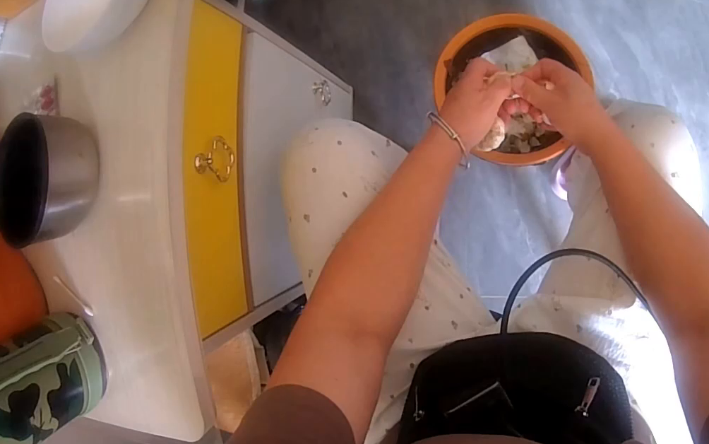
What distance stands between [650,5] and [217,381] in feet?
4.04

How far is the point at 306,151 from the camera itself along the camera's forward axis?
0.46 metres

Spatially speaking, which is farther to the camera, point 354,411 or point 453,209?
point 453,209

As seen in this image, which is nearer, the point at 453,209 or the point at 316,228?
the point at 316,228

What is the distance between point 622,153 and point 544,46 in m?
0.41

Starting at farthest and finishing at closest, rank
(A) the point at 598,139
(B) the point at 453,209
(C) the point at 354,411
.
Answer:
(B) the point at 453,209
(A) the point at 598,139
(C) the point at 354,411

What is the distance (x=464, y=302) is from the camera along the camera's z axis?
46.8 cm

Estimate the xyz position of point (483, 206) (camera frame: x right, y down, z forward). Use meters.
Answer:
(0.291, -0.039, 0.959)

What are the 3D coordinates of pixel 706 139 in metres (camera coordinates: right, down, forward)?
(0.827, -0.245, 0.790)

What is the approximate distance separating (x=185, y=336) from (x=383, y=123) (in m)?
0.78

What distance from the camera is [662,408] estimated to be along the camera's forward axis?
357mm

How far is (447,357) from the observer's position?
0.39 metres

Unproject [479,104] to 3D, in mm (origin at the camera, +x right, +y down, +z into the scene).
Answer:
(121, -123, 422)

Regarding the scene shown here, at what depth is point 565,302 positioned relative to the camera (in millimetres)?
409

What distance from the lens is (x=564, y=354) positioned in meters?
0.37

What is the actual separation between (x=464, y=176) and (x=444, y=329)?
2.006 feet

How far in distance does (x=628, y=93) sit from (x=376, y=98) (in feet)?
1.95

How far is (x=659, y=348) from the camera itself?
1.176ft

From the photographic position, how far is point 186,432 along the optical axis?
324 millimetres

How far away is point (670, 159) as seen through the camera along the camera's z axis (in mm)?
370

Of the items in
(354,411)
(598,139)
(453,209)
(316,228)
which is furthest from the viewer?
(453,209)

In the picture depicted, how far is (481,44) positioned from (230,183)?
50.1 cm
